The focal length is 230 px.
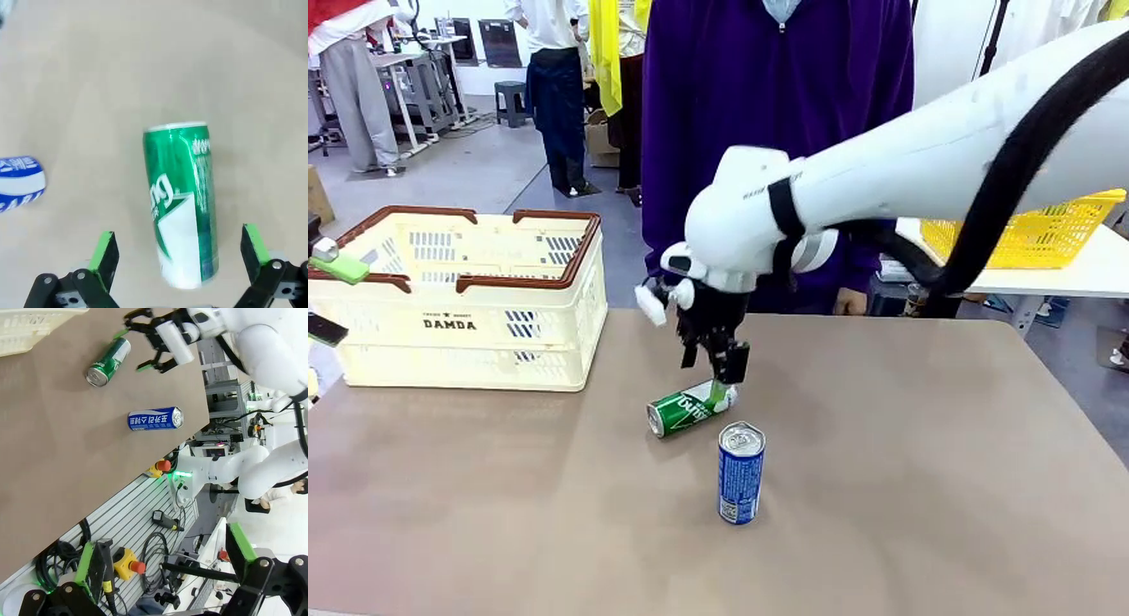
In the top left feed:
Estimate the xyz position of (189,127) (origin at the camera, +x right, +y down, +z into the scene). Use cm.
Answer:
(2.1, -1.5, 13.7)

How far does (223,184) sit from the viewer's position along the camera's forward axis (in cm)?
19.9

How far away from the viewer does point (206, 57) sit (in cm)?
19.1

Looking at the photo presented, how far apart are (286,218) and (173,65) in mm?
175

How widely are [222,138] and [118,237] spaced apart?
0.462ft

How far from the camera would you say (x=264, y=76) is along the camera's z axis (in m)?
0.180

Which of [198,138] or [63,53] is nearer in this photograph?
[198,138]

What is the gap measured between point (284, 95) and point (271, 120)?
0.026 meters

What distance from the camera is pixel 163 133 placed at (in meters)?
0.138

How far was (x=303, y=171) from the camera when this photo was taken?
0.590 feet

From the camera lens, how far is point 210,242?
0.488ft

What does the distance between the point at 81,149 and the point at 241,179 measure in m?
0.155

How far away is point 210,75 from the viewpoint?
192 mm

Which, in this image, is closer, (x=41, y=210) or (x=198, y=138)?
(x=198, y=138)

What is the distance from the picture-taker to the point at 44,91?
0.232 meters

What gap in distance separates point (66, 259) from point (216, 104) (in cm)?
24.0

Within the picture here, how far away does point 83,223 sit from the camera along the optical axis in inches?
9.31

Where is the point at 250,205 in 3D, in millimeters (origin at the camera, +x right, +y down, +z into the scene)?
(86, 45, 195)

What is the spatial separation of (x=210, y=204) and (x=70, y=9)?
0.245 m

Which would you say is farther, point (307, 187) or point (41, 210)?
point (41, 210)

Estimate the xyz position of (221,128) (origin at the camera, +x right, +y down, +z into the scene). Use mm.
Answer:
(57, -22, 195)
